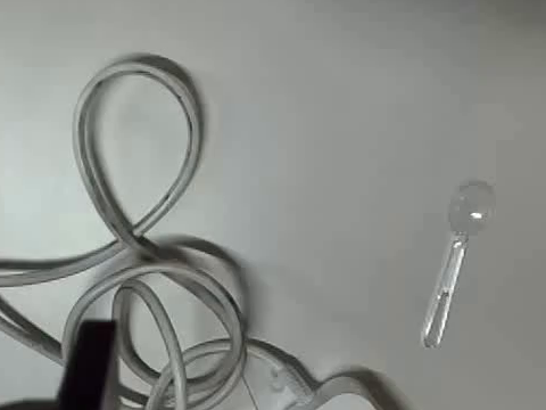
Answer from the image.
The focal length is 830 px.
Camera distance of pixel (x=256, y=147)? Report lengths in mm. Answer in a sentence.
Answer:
Pixel (x=256, y=147) is at a depth of 586 millimeters.
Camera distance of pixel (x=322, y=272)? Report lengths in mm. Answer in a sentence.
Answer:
Pixel (x=322, y=272) is at a depth of 599 millimeters.
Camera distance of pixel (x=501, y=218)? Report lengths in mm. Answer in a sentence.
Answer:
Pixel (x=501, y=218) is at a depth of 600 millimeters.
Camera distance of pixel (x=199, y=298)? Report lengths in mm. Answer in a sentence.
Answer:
Pixel (x=199, y=298) is at a depth of 598 millimeters.
